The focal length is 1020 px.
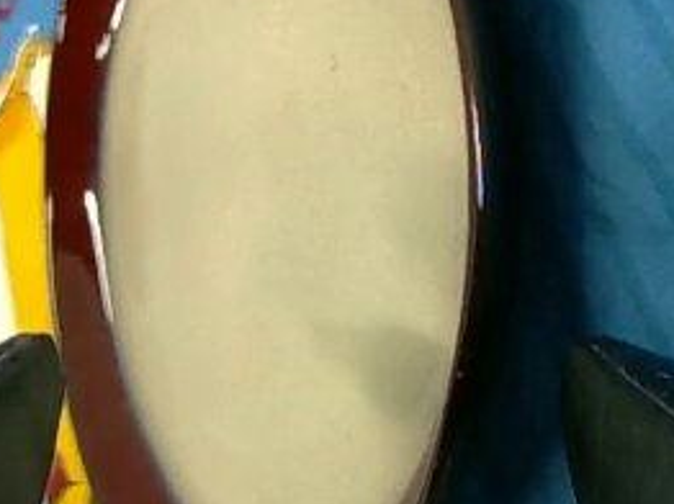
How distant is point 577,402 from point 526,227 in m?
0.027

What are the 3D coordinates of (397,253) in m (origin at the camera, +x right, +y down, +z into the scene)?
(0.010, 0.000, 0.179)

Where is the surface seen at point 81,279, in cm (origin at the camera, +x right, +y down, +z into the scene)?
(-7.6, 0.8, 30.0)

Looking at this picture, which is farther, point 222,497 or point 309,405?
point 222,497

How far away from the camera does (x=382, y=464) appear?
0.605ft

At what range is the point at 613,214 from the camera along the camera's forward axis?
142 mm

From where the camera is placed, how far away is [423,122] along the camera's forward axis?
171 mm

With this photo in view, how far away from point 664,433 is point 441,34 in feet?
0.269

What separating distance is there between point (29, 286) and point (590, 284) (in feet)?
0.926

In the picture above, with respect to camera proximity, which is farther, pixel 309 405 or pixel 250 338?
pixel 250 338

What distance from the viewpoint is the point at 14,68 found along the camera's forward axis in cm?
40.1

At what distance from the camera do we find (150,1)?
0.268 meters

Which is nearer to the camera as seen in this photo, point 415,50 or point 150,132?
point 415,50

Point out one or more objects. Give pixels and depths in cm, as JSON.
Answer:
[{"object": "plate", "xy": [291, 171], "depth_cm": 21.0}]

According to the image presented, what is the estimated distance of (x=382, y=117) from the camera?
0.597 ft

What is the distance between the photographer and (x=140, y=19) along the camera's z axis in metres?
0.273

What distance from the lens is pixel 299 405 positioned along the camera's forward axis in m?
0.209

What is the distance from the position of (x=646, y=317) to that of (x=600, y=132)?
1.03 inches
